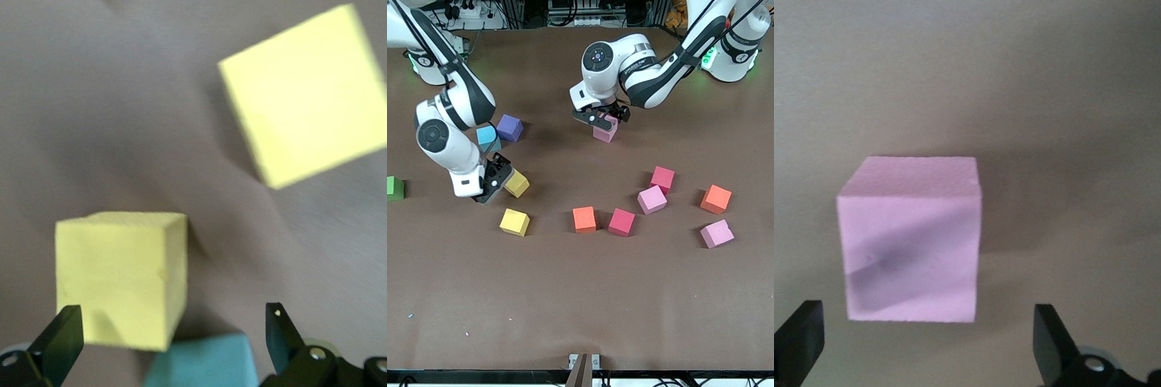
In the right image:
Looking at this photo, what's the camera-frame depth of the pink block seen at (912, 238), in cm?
14.8 centimeters
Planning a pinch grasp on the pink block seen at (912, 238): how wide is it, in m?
0.058 meters
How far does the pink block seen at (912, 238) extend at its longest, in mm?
81 millimeters
